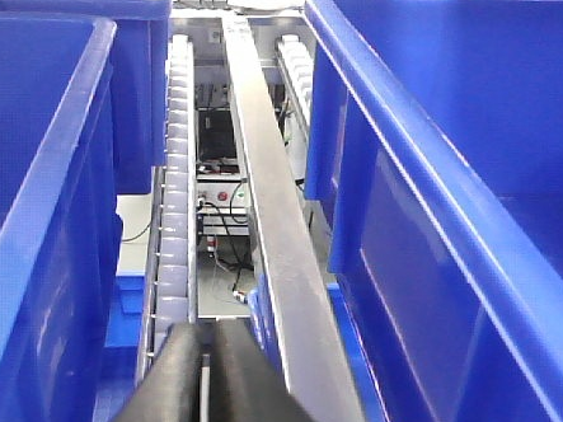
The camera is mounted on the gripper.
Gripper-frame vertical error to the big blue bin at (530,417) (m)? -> 0.057 m down
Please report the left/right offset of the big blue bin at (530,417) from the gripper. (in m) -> 0.097 m to the right
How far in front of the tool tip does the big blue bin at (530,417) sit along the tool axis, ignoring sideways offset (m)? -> 0.051 m
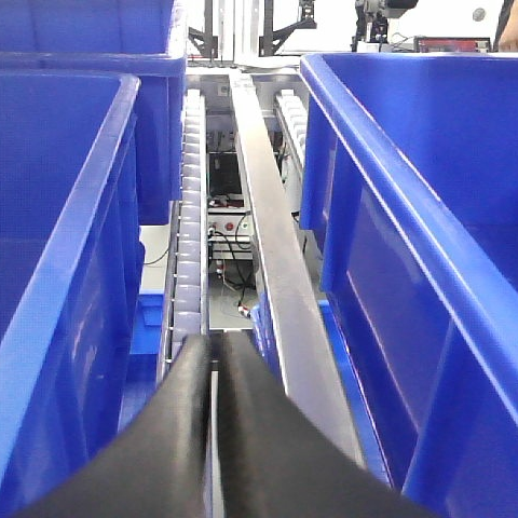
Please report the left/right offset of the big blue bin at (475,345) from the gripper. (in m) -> 0.083 m to the right
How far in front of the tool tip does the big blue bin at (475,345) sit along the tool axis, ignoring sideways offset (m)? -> 0.045 m
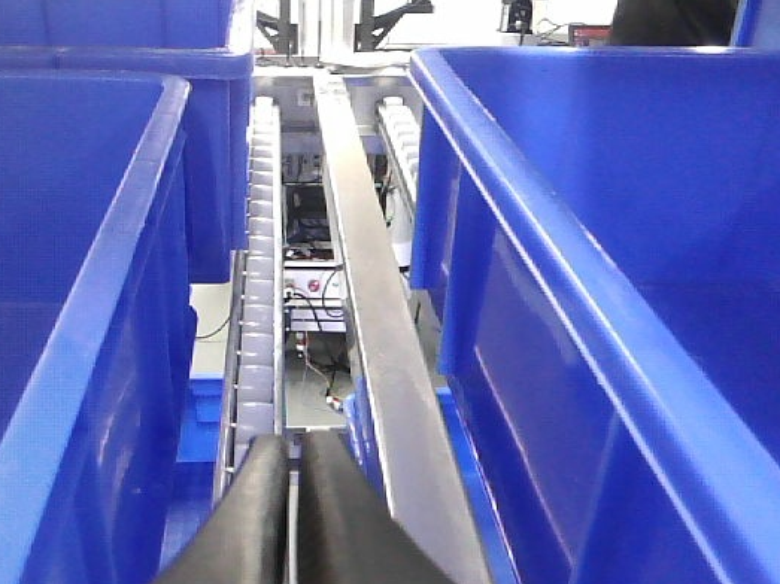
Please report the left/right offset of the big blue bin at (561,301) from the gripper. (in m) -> 0.083 m to the right
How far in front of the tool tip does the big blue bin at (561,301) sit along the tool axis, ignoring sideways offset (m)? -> 0.110 m
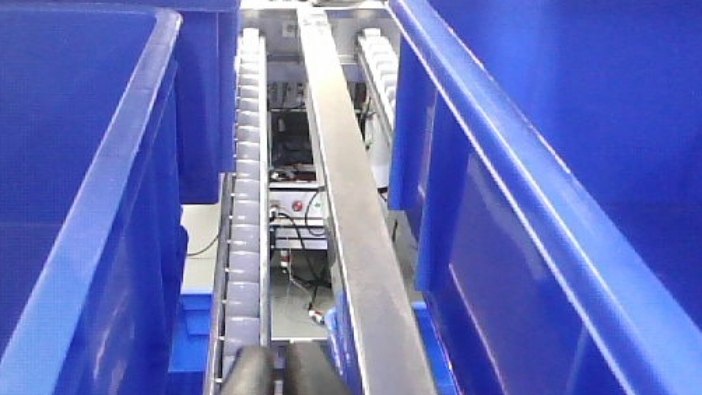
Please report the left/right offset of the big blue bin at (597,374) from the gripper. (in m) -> 0.092 m to the right
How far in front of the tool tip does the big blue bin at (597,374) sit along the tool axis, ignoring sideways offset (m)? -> 0.067 m
